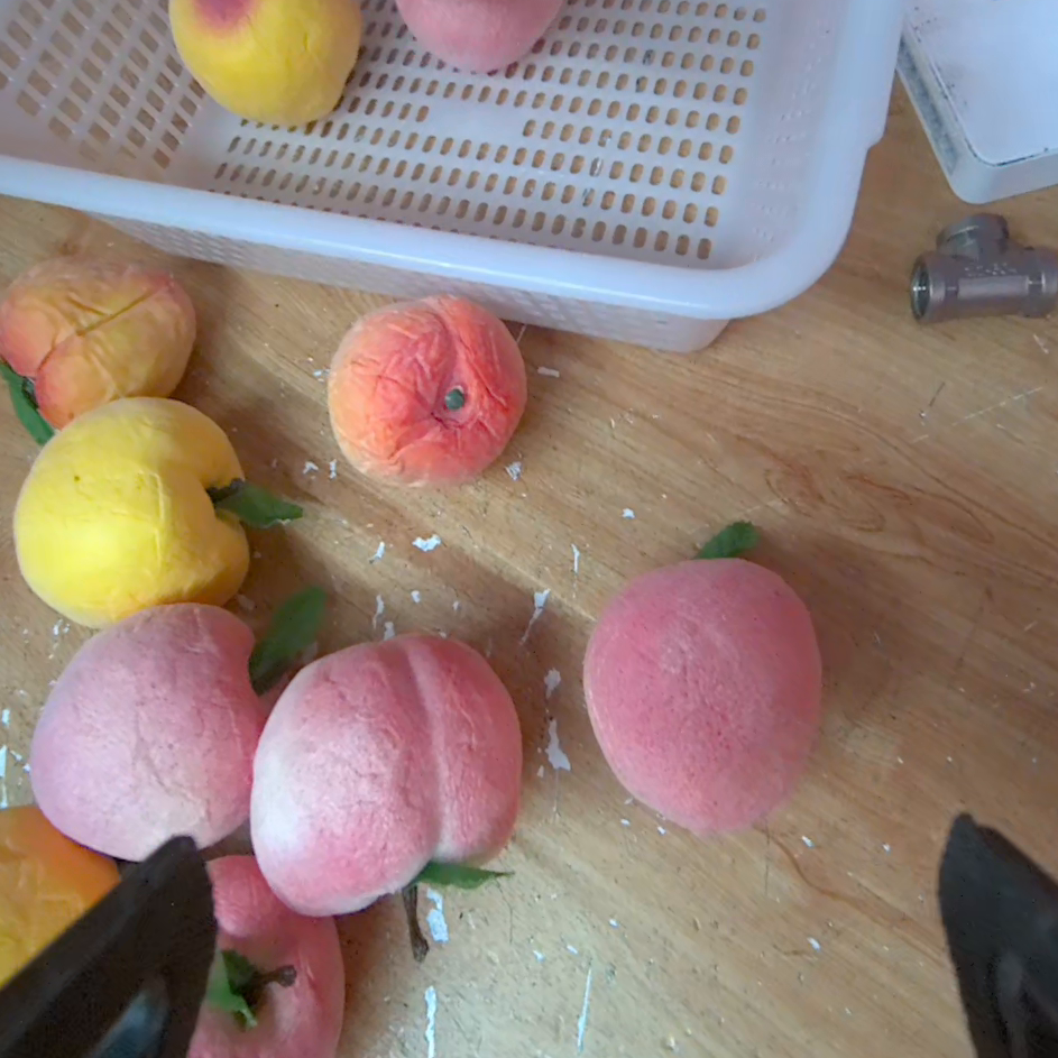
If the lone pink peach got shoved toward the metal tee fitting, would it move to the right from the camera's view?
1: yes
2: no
1: yes
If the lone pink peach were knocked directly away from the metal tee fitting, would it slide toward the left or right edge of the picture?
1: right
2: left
2: left
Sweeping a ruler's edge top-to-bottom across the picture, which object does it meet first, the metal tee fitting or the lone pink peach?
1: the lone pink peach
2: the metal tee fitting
2: the metal tee fitting
